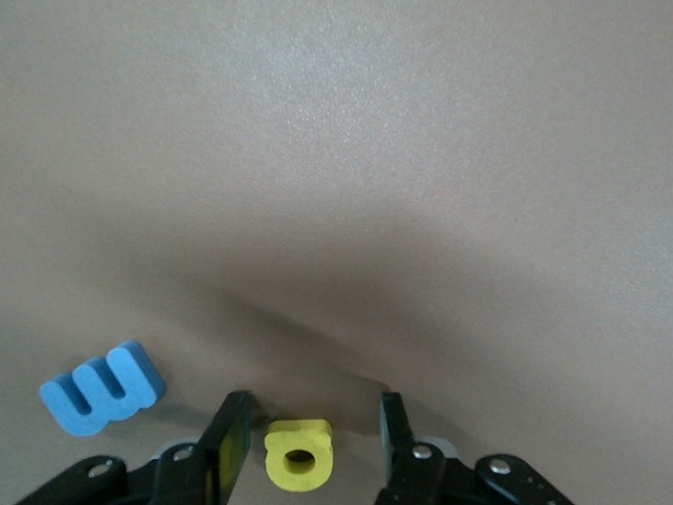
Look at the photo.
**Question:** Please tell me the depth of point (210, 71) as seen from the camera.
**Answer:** Depth: 14 cm.

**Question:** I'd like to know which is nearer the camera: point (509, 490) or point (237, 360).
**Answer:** Point (509, 490), it seems.

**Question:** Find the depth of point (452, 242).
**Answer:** Depth: 15 cm.

